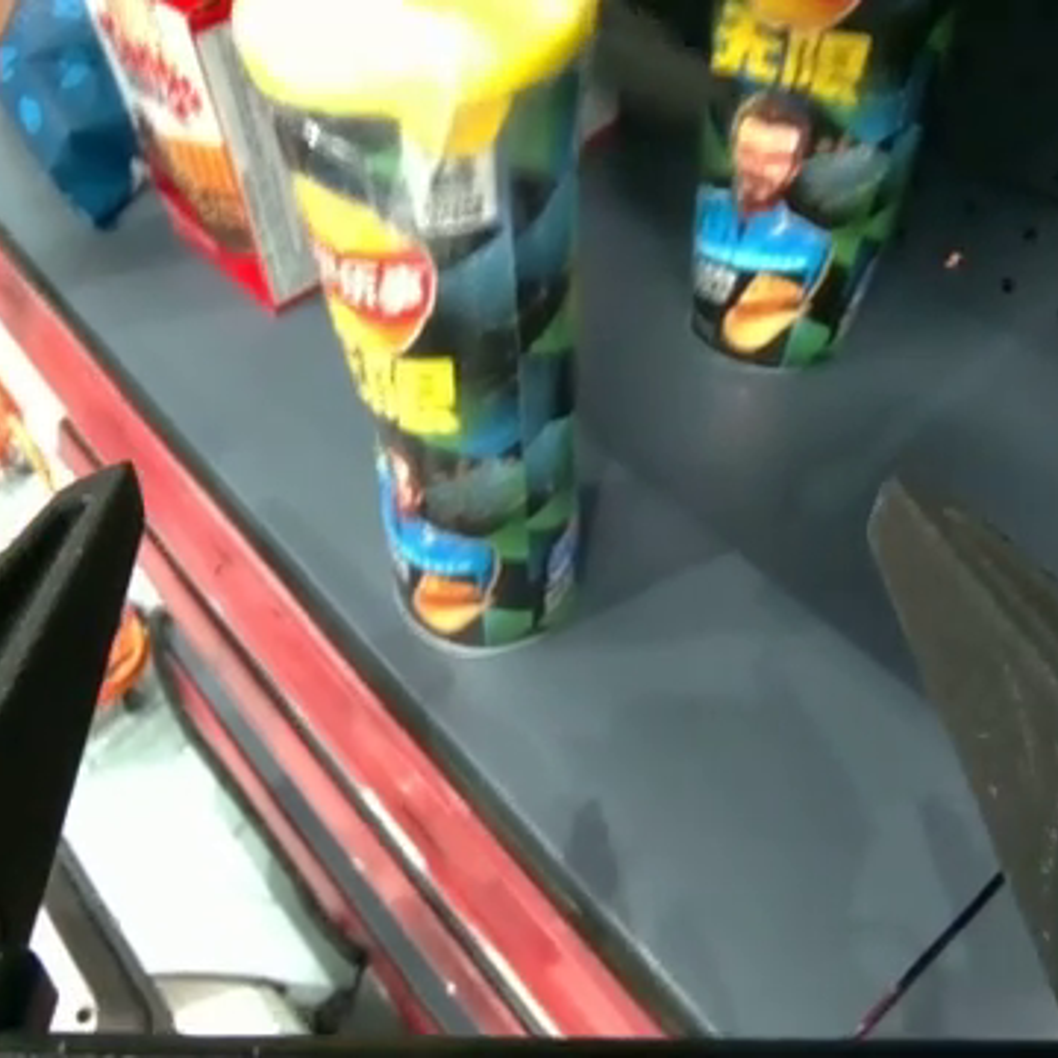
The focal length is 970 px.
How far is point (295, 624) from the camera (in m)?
0.363
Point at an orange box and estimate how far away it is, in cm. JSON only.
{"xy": [198, 107], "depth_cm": 38.2}
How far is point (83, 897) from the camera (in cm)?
43.9
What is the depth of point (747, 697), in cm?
32.1
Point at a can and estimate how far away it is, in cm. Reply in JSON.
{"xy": [824, 63], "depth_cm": 30.4}
